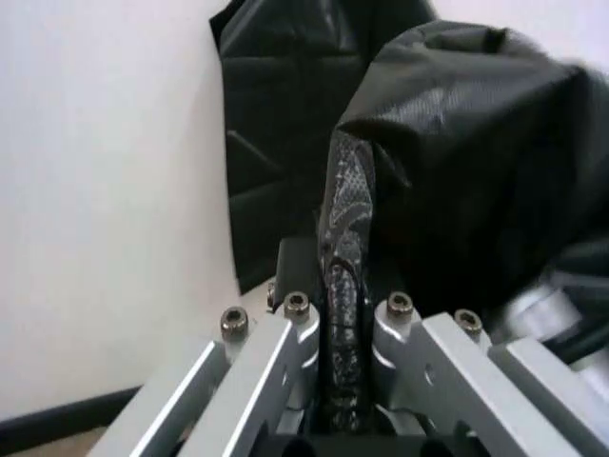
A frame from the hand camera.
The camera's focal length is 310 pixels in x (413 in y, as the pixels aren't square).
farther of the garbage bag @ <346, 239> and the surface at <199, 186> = The surface at <199, 186>.
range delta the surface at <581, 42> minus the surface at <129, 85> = 0.178 m.
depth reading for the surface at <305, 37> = 0.368 m.
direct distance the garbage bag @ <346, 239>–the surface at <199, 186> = 0.356 m.
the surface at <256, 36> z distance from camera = 0.348 m.
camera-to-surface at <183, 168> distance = 0.403 m.
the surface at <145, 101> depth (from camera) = 0.362 m.
